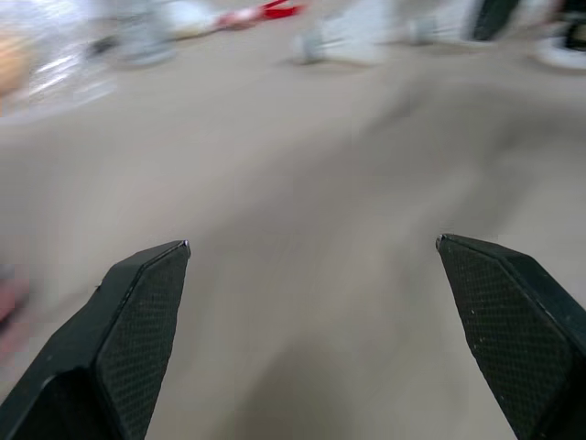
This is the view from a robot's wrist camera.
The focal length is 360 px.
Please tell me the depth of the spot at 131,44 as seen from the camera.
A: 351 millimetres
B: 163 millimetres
A
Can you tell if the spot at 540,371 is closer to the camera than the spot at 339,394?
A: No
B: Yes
B
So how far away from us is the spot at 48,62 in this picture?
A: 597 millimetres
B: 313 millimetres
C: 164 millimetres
B
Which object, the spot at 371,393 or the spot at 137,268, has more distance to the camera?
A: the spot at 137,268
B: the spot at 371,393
B
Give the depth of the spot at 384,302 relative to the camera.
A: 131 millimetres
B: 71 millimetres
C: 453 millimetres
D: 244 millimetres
A
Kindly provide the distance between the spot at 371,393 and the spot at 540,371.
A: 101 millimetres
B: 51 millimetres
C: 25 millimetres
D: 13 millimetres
B
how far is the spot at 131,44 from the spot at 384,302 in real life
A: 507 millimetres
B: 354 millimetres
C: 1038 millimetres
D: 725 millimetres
B
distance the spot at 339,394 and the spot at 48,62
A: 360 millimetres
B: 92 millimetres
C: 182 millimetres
A
